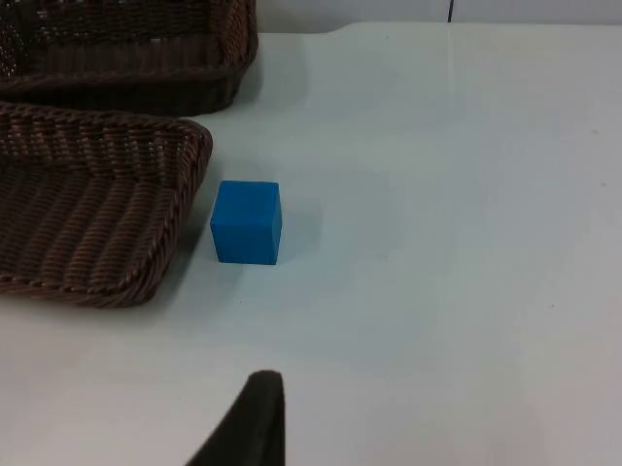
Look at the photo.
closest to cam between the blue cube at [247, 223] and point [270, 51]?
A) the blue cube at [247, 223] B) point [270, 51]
A)
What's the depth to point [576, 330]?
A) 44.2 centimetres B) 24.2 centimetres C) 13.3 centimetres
A)
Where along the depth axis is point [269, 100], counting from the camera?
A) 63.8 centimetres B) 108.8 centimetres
A)
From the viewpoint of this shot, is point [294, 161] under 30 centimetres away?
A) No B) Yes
A)
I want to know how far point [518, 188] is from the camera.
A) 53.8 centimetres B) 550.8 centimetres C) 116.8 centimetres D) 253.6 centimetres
A)
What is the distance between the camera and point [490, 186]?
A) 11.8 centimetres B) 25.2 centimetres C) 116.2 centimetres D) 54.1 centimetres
D)
